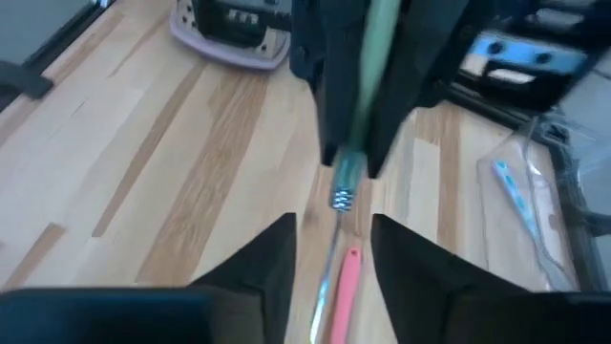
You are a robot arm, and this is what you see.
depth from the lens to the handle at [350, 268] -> 13.2 in
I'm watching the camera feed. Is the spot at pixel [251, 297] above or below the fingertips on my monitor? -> below
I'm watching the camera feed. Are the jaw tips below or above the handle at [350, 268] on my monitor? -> above
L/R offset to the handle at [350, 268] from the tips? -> right: 1.4 in
